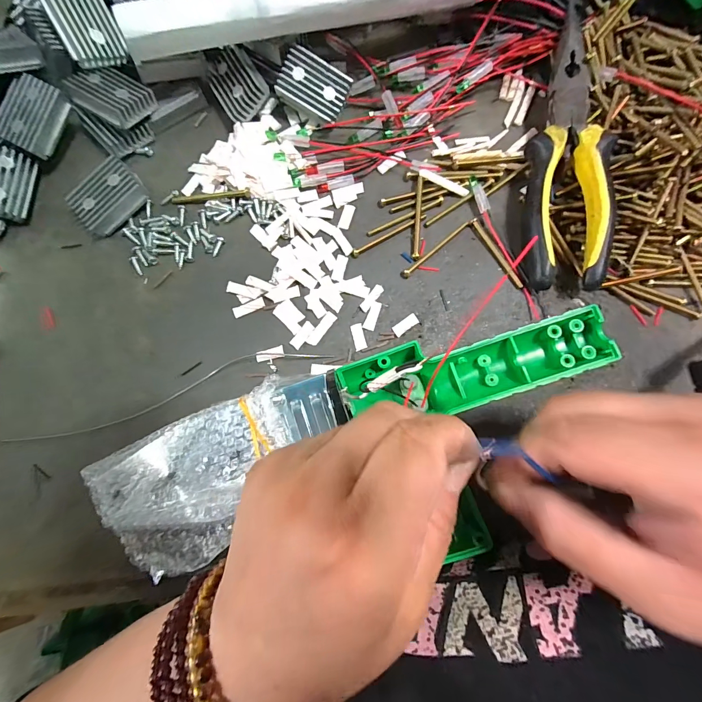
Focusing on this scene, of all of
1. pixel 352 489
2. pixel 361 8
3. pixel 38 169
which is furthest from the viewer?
pixel 38 169

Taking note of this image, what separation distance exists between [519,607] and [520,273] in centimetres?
18.4

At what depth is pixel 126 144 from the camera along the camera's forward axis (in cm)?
24.4

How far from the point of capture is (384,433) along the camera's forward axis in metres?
0.124

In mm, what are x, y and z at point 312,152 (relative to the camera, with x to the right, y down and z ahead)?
(-27, -141, 244)

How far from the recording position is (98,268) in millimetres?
241

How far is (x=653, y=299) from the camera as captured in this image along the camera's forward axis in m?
0.222

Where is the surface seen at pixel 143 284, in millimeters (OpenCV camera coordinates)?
(-143, -46, 237)

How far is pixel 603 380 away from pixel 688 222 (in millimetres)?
113

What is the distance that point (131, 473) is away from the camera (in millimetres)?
199

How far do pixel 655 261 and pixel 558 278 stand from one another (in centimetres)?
6.2

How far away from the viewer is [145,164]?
0.820ft

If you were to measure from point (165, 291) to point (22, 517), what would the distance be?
16.5 centimetres

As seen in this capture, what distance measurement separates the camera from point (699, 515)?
3.80 inches

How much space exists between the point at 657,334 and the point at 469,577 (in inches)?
7.43

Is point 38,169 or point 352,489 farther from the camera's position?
point 38,169

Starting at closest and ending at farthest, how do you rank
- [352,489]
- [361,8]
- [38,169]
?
[352,489], [361,8], [38,169]

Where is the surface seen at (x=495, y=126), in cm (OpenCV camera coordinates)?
(10.3, -16.0, 24.5)

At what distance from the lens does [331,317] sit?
0.745ft

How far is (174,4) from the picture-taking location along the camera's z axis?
0.194 m

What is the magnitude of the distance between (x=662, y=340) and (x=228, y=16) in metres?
0.327

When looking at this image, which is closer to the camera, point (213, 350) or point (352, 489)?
point (352, 489)

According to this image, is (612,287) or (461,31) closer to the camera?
(612,287)
